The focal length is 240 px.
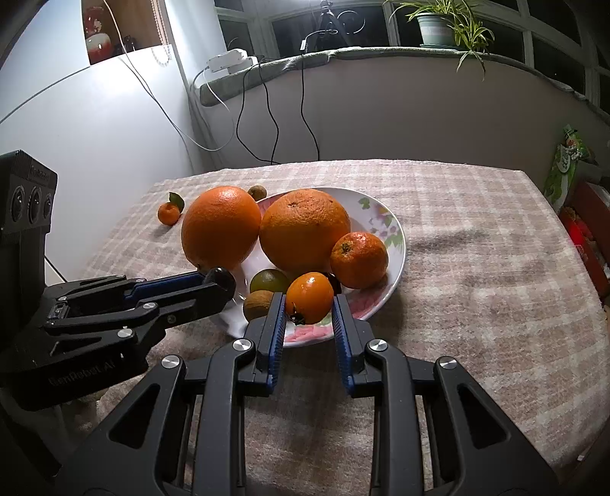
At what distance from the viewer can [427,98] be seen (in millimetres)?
458

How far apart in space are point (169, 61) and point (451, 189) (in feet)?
2.669

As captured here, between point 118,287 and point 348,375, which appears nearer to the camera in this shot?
point 348,375

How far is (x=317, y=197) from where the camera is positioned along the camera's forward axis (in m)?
0.182

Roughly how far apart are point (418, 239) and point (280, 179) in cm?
23.1

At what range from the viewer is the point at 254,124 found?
0.613m

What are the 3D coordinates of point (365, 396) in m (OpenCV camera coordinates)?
(0.020, 0.053, 0.067)

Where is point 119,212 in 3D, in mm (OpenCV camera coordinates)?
(-453, -69, 434)

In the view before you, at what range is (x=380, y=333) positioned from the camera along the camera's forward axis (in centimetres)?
15.2

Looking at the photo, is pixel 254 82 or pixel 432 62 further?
pixel 254 82

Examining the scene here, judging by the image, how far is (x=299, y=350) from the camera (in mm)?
156

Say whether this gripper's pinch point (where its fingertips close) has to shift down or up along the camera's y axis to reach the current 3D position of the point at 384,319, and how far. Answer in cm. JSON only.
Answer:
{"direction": "down", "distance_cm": 2.1}

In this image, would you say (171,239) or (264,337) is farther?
(171,239)

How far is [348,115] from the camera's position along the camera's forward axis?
55.4 centimetres

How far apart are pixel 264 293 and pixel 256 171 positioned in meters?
0.306

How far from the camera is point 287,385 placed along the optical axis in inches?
5.42

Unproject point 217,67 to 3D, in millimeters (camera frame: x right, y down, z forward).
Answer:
(-274, -531, 538)

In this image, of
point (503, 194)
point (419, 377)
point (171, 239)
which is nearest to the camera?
point (419, 377)

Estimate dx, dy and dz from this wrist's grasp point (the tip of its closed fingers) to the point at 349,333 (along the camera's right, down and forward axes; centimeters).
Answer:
(1.6, 0.0, -4.2)

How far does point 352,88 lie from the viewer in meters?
0.499

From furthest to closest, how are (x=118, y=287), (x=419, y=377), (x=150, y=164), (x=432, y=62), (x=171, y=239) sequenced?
1. (x=150, y=164)
2. (x=432, y=62)
3. (x=171, y=239)
4. (x=118, y=287)
5. (x=419, y=377)

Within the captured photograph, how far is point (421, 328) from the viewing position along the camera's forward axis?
0.147 metres

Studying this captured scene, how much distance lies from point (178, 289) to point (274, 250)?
7.6 centimetres

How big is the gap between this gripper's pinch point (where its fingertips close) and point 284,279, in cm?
4.6

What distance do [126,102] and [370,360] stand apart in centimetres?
70.2

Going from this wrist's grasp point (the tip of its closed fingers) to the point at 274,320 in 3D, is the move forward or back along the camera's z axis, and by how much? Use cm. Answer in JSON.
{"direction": "back", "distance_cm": 3.4}

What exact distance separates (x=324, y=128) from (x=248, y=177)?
1.072 ft
